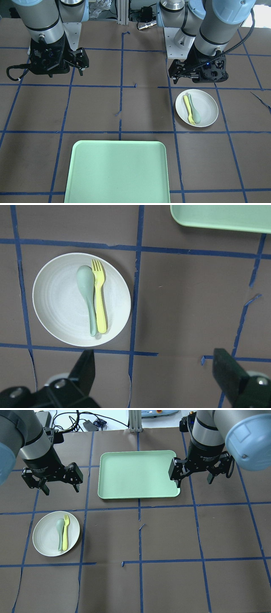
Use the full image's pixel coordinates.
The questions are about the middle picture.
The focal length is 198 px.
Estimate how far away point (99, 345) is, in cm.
46.4
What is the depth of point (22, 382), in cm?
49.2
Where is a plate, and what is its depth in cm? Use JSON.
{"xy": [60, 307], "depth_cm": 42.8}
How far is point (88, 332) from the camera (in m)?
0.443
